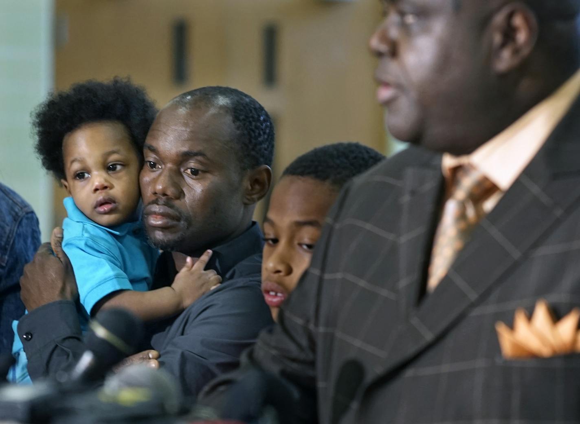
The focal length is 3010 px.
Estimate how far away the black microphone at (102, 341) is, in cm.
359.7
